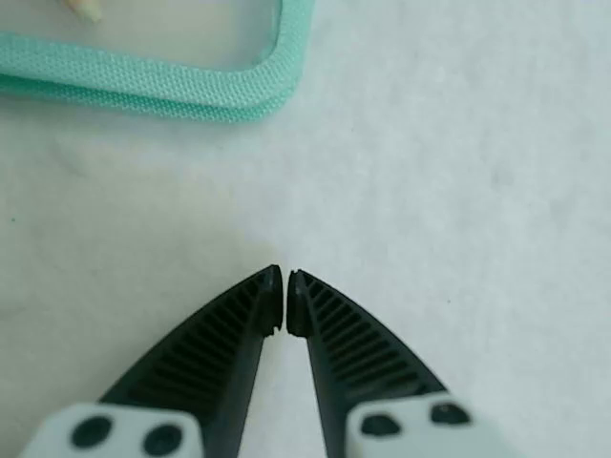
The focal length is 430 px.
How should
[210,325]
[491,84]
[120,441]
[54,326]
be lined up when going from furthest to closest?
[491,84], [54,326], [210,325], [120,441]

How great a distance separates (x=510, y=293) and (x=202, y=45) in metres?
0.159

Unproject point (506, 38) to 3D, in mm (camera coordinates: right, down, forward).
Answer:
(84, -84, 191)

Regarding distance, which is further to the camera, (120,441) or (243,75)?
(243,75)

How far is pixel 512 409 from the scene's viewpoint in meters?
0.181

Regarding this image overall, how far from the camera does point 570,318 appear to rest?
0.191 meters

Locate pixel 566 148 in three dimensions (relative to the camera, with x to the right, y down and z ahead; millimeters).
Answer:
(113, -36, 194)

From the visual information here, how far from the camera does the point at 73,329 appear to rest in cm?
14.8

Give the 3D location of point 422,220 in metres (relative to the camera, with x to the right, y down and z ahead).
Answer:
(0.044, -0.003, 0.177)

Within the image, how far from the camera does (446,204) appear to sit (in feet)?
0.594

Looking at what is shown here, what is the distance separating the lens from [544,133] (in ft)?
0.631

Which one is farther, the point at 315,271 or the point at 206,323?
the point at 315,271

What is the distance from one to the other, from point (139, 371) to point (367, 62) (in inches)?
5.60

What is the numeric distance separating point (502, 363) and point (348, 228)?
87mm

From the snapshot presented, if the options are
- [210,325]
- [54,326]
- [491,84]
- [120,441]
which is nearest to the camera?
[120,441]

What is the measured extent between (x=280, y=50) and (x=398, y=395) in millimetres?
121

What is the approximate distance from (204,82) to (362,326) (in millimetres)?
97

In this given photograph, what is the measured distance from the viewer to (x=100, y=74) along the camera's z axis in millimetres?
140

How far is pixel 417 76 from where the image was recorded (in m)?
0.181

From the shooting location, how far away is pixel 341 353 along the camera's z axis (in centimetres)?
9.7

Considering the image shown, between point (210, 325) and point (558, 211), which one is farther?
point (558, 211)

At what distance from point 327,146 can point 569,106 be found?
11.5cm

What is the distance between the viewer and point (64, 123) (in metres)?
0.152
